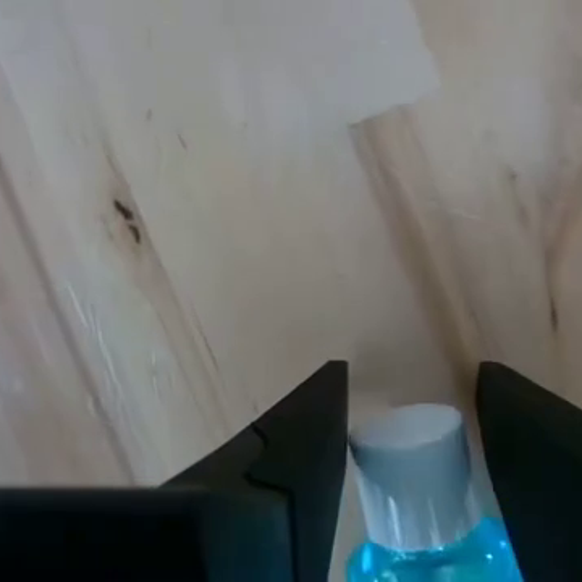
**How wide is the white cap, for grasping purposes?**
about 2 centimeters

